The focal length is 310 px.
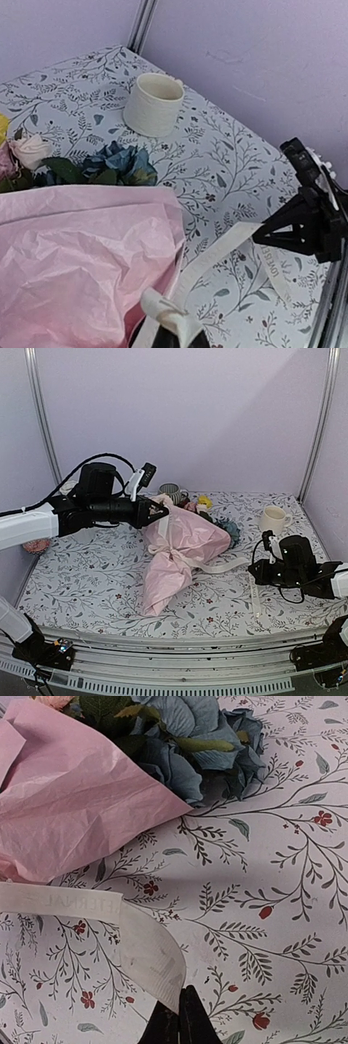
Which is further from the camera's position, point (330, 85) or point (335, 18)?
point (330, 85)

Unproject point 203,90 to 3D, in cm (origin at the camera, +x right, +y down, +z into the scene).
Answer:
(7.9, -22.0, 78.9)

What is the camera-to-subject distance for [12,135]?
0.455 meters

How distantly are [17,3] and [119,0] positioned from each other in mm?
285

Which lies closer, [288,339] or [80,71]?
[288,339]

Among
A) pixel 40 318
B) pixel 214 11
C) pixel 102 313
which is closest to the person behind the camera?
pixel 40 318

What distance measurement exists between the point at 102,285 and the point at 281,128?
2.068 ft

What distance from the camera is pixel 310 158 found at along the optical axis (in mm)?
314

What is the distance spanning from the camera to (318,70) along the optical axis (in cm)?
60.1

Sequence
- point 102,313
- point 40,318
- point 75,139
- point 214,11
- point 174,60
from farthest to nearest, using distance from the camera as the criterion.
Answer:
point 174,60 > point 214,11 > point 75,139 > point 102,313 > point 40,318

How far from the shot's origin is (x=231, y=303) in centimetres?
39.1

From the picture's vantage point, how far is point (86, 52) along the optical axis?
2.251 ft

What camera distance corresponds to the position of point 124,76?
0.672 m

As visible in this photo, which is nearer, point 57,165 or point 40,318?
point 40,318

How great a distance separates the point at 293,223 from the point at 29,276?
11.15 inches

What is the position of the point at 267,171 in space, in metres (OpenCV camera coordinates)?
(0.194, -0.005, 0.614)

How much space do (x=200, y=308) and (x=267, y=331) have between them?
0.105m

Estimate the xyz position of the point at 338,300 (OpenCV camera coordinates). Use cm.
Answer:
(28.8, 22.2, 45.0)

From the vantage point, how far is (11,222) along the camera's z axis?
20.1cm

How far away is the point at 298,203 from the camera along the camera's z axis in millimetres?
350

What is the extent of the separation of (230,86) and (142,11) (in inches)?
12.21

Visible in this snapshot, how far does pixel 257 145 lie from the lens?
2.174 ft

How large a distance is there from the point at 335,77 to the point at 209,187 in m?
0.382
